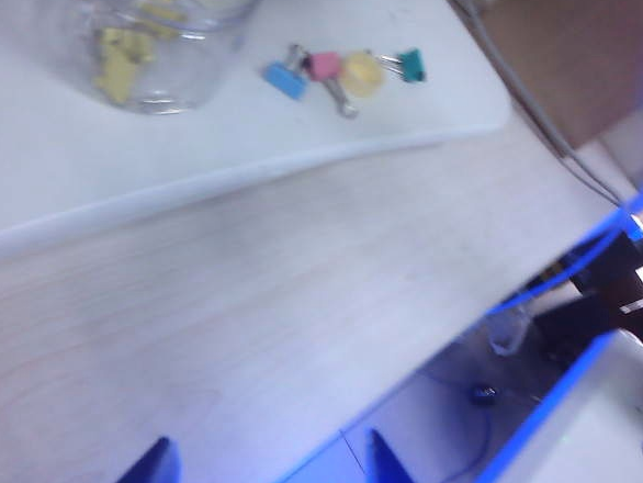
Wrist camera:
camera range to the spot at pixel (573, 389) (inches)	15.8
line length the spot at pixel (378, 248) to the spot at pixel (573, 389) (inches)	7.7
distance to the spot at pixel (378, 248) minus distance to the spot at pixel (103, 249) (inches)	4.2
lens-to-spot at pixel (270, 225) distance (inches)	13.4
